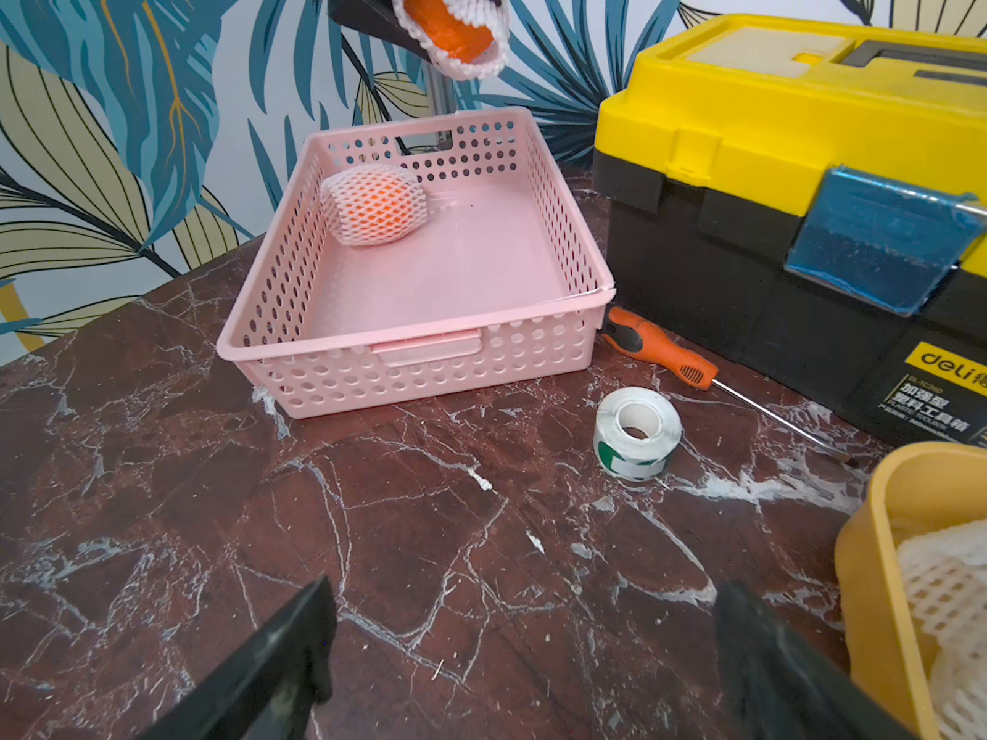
The pink basket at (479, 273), left of the hand or right of it? Reply in plain English. -> In the photo, the pink basket is found to the left of the gripper.
how far is the hand from the tape roll at the finger tips
Reply in plain English. -> The gap between the jaw tips and the tape roll is about 0.176 m.
fingertips—the orange-handled screwdriver distance? Reply in plain English. -> The straight-line distance between the gripper tips and the orange-handled screwdriver is 0.256 m.
What distance is the pink basket from the camera at? Reply in plain English. -> The camera depth at the pink basket is 0.423 m.
